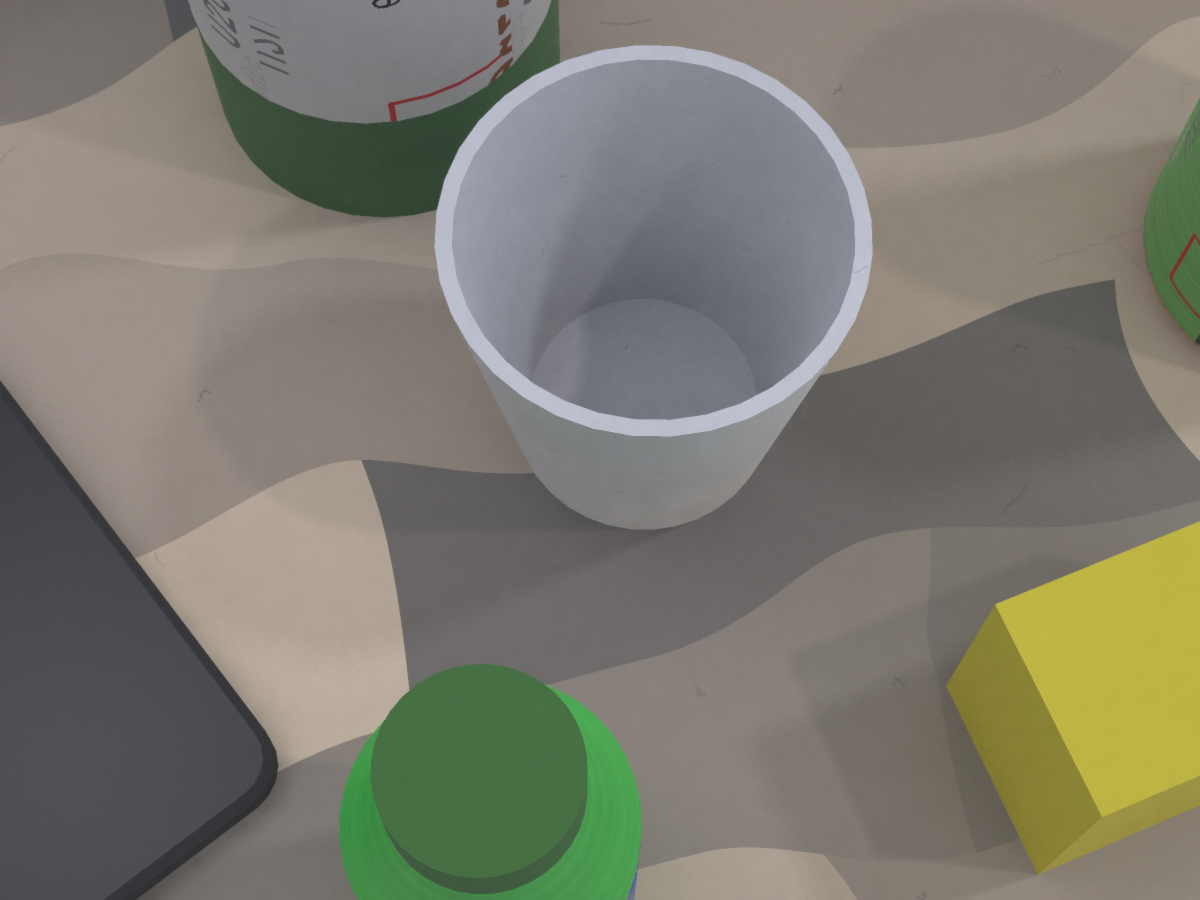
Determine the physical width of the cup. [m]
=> 0.075
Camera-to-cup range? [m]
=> 0.435
